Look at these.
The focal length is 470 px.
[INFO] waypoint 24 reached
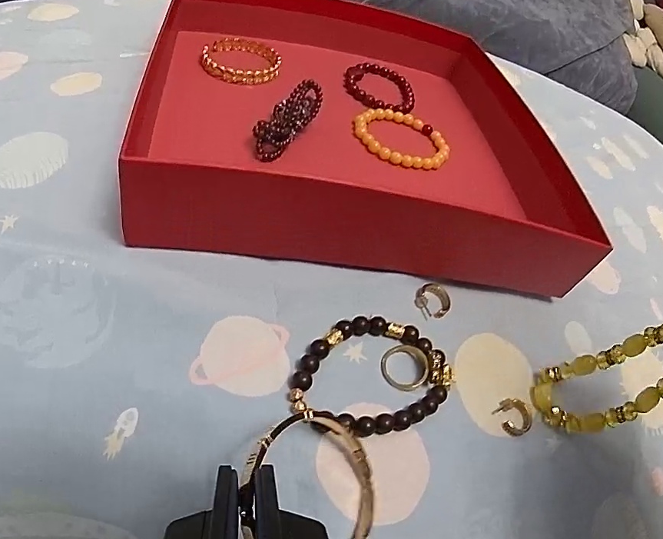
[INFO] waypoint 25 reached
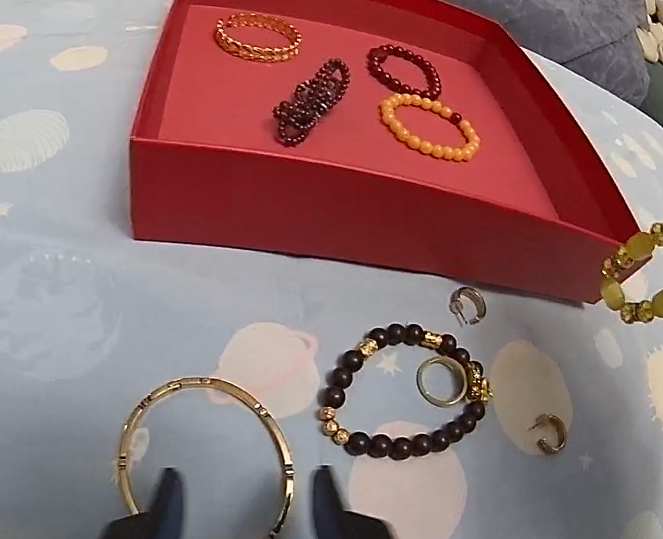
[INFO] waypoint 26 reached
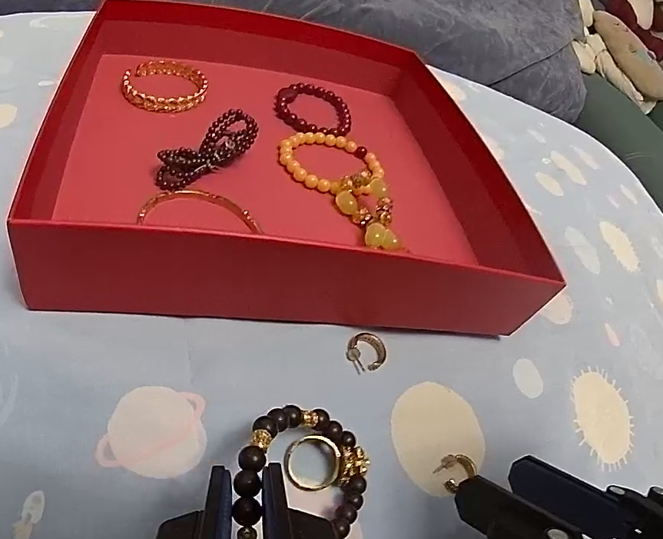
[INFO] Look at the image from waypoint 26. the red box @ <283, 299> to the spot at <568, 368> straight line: 8in
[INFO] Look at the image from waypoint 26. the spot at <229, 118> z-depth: 9in
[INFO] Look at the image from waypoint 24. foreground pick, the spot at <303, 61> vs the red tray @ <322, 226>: the red tray @ <322, 226>
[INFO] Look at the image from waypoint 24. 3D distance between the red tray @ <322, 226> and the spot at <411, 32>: 10in
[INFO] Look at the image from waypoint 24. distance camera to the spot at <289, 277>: 8in
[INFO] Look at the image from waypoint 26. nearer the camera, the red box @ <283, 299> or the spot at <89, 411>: the spot at <89, 411>
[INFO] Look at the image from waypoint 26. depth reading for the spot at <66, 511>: 5in
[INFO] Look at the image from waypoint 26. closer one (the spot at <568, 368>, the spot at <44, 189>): the spot at <44, 189>
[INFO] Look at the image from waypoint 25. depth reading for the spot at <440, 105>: 12in
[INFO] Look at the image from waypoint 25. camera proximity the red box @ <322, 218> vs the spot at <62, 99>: the red box @ <322, 218>
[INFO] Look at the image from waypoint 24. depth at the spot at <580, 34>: 40in
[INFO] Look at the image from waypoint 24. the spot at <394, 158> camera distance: 11in
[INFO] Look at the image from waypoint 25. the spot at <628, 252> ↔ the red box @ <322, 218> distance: 5in
